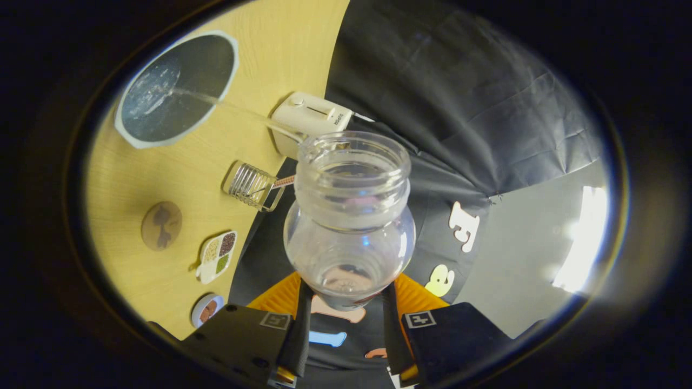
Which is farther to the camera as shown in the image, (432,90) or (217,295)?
(432,90)

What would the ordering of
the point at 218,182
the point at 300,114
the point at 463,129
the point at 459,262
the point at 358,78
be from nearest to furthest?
the point at 218,182, the point at 300,114, the point at 358,78, the point at 463,129, the point at 459,262

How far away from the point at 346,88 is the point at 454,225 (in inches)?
43.90

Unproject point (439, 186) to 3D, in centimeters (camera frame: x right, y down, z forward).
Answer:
(54.7, -10.3, 99.0)

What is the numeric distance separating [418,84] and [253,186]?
86.1cm

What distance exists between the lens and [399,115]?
0.853 meters

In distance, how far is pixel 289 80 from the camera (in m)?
0.316

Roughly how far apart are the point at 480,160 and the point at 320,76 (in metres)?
1.050

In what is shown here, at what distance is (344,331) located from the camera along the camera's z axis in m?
0.669

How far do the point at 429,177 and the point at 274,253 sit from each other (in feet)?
3.134

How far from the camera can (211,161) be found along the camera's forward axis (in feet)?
0.791

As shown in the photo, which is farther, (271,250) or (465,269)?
(465,269)

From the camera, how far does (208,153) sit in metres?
0.223

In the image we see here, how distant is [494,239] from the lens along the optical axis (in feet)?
3.467

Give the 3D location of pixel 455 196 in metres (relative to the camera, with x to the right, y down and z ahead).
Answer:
(0.687, -0.037, 1.012)

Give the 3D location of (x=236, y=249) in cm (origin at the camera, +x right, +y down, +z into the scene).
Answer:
(-38.9, 19.1, 49.8)

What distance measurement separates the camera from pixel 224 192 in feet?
1.073

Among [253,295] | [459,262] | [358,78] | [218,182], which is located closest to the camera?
[218,182]

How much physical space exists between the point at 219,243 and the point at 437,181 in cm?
111.3

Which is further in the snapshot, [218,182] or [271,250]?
[271,250]

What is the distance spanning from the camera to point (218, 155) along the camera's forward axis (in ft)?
0.830

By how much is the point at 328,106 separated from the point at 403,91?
0.575m

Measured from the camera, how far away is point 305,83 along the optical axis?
399 mm
